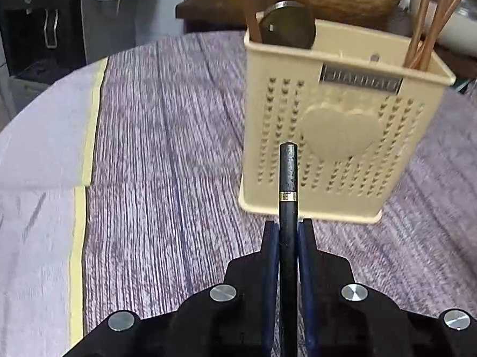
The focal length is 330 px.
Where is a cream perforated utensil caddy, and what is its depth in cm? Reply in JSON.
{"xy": [357, 114], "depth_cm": 21.6}
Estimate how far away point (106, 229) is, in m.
0.24
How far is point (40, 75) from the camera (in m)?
0.71
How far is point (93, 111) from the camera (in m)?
0.36
